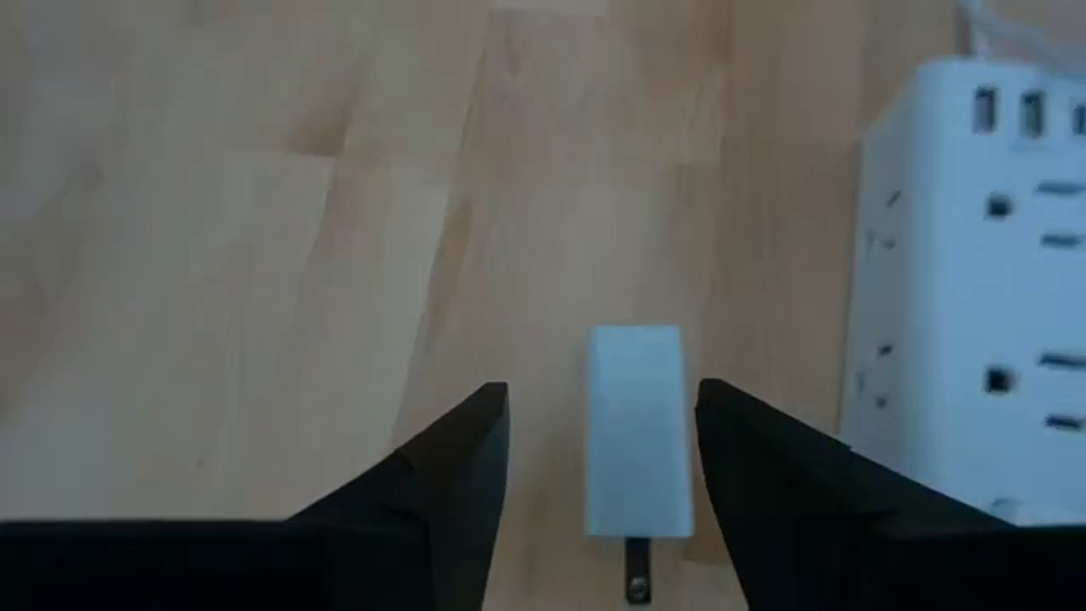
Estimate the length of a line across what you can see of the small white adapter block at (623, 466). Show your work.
Actual size ≈ 2.1 cm
Edges: (586, 466), (689, 466)
Size in the image = 689 - 586 = 103 px
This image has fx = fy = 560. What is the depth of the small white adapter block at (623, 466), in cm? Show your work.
Depth = focal length · actual size / size in the image = 560 · 2.1 / 103 = 11.4 cm
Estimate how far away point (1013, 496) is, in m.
0.100
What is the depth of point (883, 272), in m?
0.143
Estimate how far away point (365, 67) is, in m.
0.198
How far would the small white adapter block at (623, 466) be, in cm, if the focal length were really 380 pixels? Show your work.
Depth = focal length · actual size / size in the image = 380 · 2.1 / 103 = 7.7 cm
